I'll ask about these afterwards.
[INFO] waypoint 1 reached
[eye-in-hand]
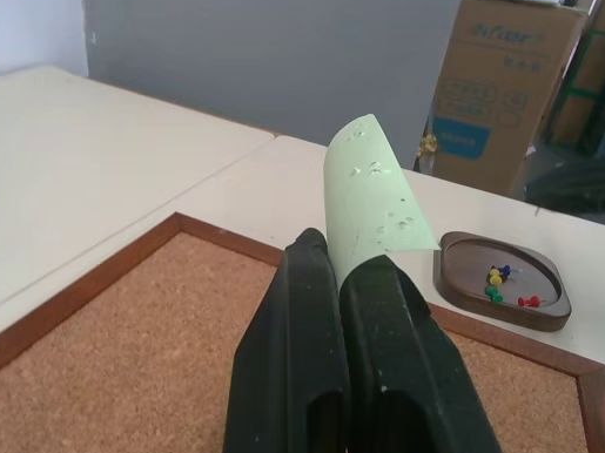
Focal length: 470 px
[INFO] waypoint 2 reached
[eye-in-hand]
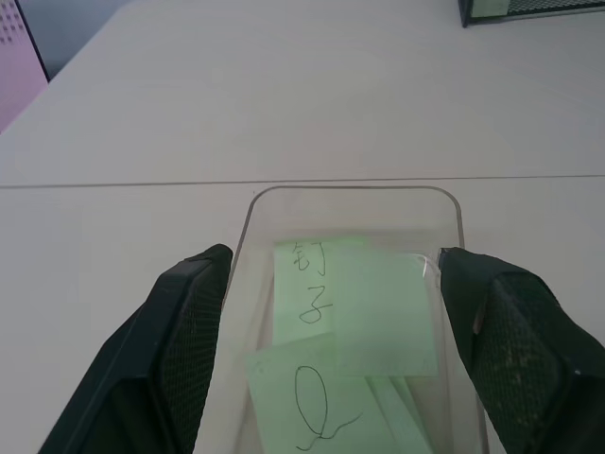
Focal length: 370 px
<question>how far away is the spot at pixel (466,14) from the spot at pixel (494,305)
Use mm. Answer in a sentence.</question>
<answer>The vector from the spot at pixel (494,305) to the spot at pixel (466,14) has a length of 413 millimetres.</answer>
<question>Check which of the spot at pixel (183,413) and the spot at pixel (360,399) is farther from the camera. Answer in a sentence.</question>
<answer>Of the spot at pixel (183,413) and the spot at pixel (360,399), the camera is farther from the spot at pixel (360,399).</answer>
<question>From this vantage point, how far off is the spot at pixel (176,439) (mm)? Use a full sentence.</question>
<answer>The distance between the camera and the spot at pixel (176,439) comes out to 64 millimetres.</answer>
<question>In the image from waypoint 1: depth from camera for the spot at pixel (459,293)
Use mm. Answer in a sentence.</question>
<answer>Measured from the camera, the spot at pixel (459,293) is 314 millimetres away.</answer>
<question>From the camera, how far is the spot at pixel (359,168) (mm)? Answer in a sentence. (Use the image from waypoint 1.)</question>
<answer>The spot at pixel (359,168) appears at a camera distance of 100 millimetres.</answer>
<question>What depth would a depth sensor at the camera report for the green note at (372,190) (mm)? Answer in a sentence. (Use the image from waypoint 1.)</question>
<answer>The green note at (372,190) appears at a camera distance of 91 millimetres.</answer>
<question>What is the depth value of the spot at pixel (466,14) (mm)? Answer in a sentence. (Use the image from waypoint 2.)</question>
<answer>The spot at pixel (466,14) has a depth from the camera of 380 millimetres.</answer>
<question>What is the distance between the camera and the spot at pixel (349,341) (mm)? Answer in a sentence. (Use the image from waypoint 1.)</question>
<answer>The distance from the camera to the spot at pixel (349,341) is 65 millimetres.</answer>
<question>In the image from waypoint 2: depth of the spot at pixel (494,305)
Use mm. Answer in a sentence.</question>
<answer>Along the camera's viewing axis, the spot at pixel (494,305) is 70 millimetres out.</answer>
